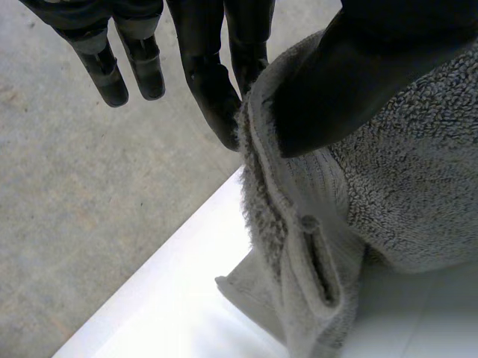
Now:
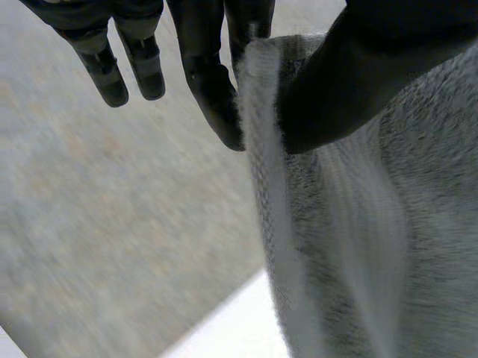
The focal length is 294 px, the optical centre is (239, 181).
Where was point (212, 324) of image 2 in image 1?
[149, 267]
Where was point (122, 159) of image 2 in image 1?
[27, 112]
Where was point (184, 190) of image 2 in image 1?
[104, 142]
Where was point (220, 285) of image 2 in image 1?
[154, 231]
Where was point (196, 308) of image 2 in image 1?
[132, 256]
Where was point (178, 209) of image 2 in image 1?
[101, 161]
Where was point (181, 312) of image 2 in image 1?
[117, 262]
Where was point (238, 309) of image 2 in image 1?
[173, 250]
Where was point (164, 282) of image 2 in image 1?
[95, 235]
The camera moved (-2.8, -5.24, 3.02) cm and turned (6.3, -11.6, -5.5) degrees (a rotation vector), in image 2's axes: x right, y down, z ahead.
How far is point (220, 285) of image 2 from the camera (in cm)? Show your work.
In image 1: (154, 231)
Lens distortion: small
Corrected for the turn = (154, 231) rotated by (-6.3, 11.6, 5.5) degrees = (209, 257)
Disparity in y = 257 − 285 = -28 px
Pixels from centre = 257 − 181 = 76 px
Depth = (focal length × move down − pixels from centre × move ahead) / disparity = (294 × (-5.24) − 76 × 3.02) / (-28) = (-1540.56 − 229.52) / (-28) = -1770.08 / (-28) = 63.2 cm
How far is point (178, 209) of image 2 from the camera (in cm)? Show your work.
In image 1: (101, 161)
Lens distortion: small
Corrected for the turn = (101, 161) rotated by (-6.3, 11.6, 5.5) degrees = (169, 184)
Disparity in y = 184 − 209 = -25 px
Pixels from centre = 184 − 181 = 3 px
Depth = (focal length × move down − pixels from centre × move ahead) / disparity = (294 × (-5.24) − 3 × 3.02) / (-25) = (-1540.56 − 9.06) / (-25) = -1549.62 / (-25) = 62.0 cm
